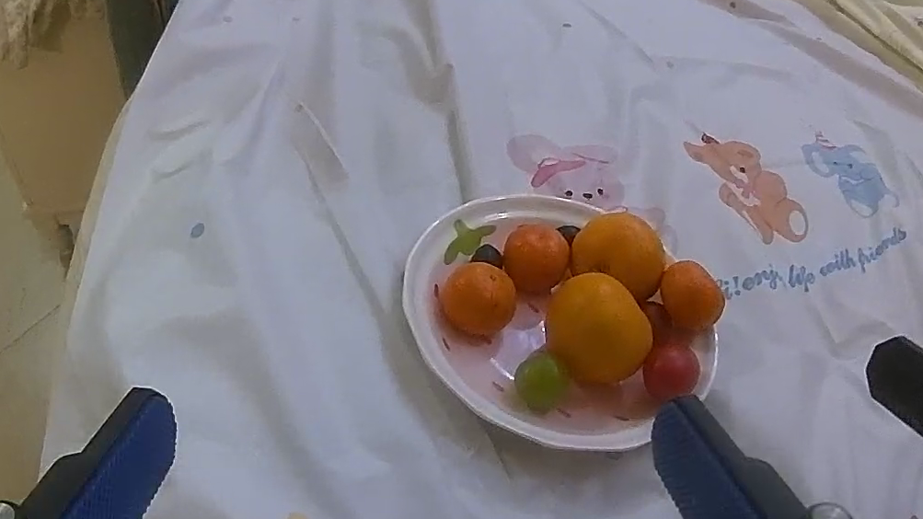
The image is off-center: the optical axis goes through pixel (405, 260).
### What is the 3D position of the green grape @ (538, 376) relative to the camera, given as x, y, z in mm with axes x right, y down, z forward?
(66, 74, 285)

